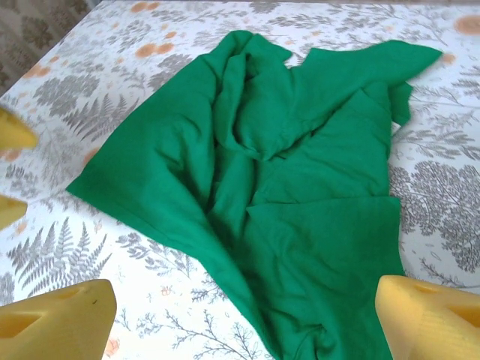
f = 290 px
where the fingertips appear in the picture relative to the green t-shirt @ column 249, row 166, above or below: below
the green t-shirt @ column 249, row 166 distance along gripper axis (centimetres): 22.5
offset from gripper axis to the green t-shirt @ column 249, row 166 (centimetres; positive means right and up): (0.8, -5.0)
